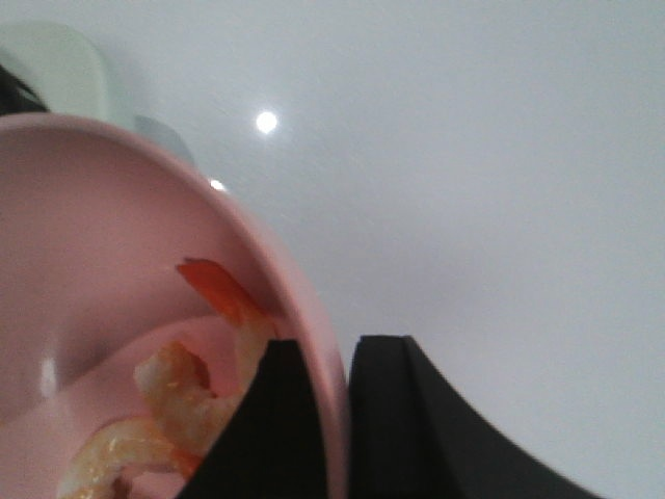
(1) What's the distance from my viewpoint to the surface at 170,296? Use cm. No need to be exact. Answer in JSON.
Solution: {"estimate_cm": 15}
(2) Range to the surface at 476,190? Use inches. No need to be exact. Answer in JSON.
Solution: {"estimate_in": 10}
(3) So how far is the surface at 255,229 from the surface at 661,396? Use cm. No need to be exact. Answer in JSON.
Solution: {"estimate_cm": 20}
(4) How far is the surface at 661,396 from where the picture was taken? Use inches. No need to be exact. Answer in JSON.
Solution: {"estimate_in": 9}
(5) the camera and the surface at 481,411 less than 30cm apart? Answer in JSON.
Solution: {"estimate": true}
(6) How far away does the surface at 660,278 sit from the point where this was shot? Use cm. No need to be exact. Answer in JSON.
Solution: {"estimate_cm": 24}
